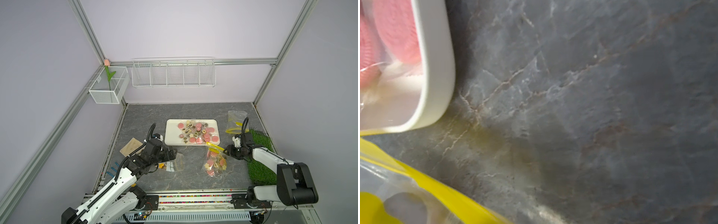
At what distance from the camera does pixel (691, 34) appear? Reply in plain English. 0.075 meters from the camera.
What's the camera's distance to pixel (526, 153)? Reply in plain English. Close to 0.109 meters.
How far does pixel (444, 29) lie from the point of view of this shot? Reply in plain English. Looks like 0.102 meters.
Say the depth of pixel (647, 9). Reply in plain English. Pixel (647, 9) sits about 0.080 meters away.
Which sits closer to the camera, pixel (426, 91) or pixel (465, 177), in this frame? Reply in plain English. The nearer one is pixel (426, 91).
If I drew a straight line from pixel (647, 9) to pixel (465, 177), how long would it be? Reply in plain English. 0.118 meters or so.
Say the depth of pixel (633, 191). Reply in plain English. Around 0.089 meters.
